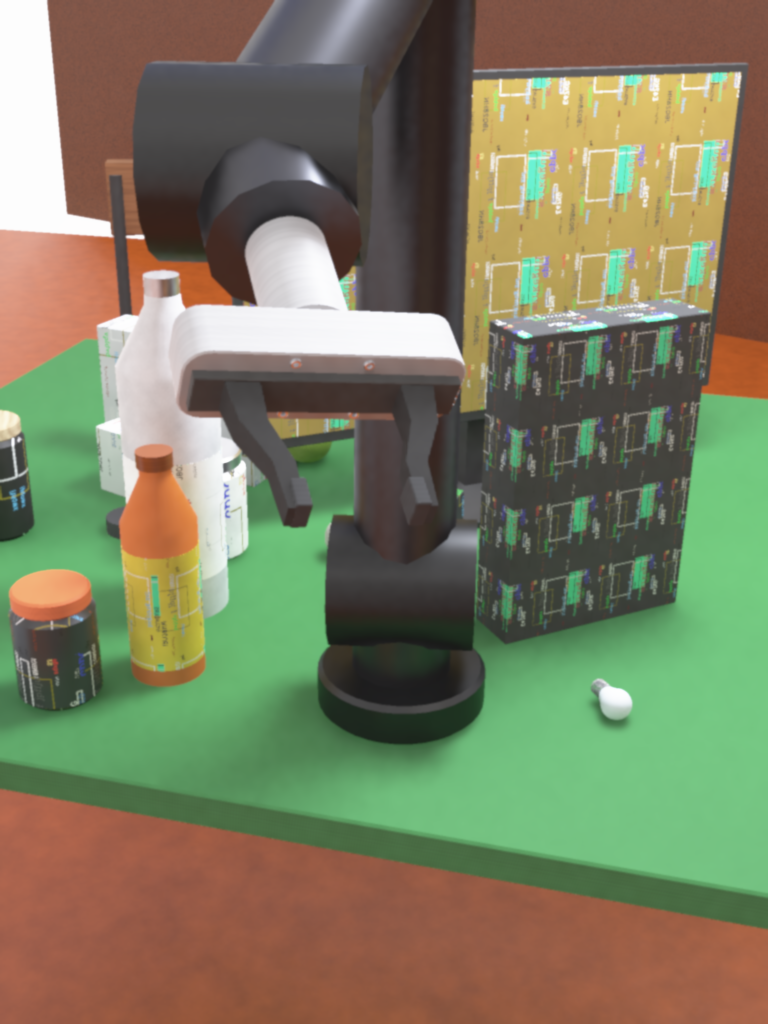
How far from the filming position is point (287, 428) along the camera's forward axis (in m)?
1.265

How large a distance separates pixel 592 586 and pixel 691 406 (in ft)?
0.600

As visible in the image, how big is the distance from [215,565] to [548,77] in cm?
59.3

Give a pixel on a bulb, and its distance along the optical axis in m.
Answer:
(612,700), 0.975 m

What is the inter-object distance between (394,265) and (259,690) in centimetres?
38.1

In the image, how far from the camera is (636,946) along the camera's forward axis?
5.625 feet

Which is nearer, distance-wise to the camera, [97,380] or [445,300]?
[445,300]

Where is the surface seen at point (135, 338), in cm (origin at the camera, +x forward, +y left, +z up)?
(103.8, 21.0, 14.7)

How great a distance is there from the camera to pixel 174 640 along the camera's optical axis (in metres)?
1.009

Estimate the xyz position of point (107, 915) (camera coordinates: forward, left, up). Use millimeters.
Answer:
(1759, 396, -578)

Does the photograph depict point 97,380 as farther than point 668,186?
Yes

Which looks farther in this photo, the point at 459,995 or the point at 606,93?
the point at 459,995

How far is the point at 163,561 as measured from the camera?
0.978 m

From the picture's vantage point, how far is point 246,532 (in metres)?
1.249

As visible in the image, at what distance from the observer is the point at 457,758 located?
3.076ft

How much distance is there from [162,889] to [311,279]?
4.707 ft

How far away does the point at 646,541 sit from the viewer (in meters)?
1.122

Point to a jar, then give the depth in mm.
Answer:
(55, 640), 958 mm

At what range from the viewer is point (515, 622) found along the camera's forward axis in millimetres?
1089
